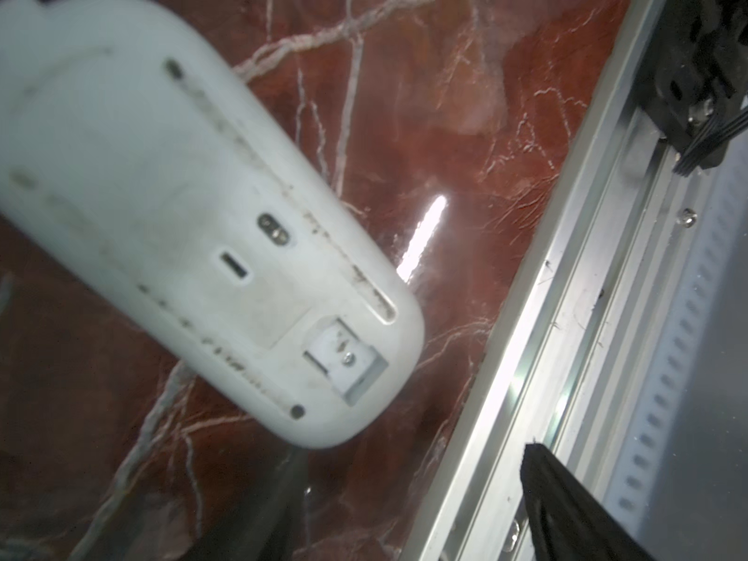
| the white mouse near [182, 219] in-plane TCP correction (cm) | left: 4.9, then up: 6.8 |
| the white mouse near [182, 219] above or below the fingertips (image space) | above |
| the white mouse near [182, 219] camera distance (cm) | 6.7 |
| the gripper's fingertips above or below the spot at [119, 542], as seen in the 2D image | above |
